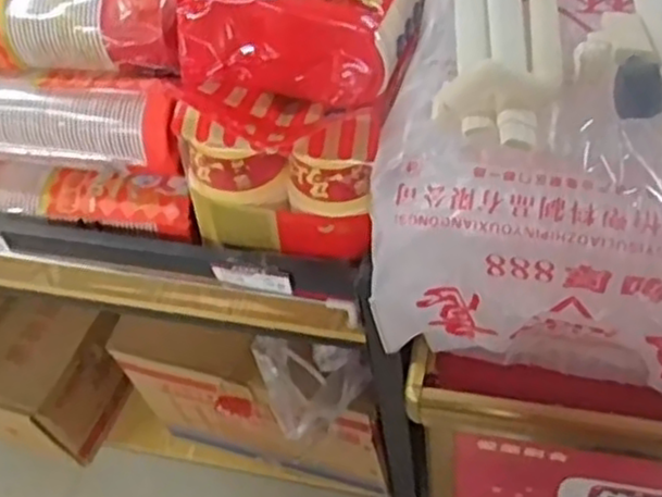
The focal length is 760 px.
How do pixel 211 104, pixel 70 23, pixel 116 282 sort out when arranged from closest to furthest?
1. pixel 211 104
2. pixel 70 23
3. pixel 116 282

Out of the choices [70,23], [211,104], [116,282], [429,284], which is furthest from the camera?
[116,282]

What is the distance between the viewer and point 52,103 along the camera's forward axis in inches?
36.05

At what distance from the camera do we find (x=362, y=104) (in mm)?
813

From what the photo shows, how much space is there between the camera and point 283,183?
2.876 feet

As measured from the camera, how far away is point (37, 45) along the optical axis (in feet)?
2.990

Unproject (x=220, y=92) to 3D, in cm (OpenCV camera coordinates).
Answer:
(-12.2, -17.3, 83.7)

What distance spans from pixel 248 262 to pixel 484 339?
0.301 meters

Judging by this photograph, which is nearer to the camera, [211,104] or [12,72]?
[211,104]

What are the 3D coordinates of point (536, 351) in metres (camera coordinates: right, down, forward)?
(0.237, 0.117, 0.874)

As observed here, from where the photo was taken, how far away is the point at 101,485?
1.550 meters

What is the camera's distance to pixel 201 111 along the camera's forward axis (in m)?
0.791

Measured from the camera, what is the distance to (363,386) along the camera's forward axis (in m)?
1.074

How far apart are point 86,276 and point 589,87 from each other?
0.685 meters

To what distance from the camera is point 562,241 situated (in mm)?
615

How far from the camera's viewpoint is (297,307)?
3.214 feet

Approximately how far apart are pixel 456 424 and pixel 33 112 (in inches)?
25.01

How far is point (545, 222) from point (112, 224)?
0.560m

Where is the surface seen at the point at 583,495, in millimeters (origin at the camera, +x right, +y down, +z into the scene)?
(353, 341, 1071)

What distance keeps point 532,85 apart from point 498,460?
1.848 feet

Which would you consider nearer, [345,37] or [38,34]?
[345,37]

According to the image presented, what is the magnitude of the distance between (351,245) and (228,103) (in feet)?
0.696

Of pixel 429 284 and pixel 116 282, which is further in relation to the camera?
pixel 116 282
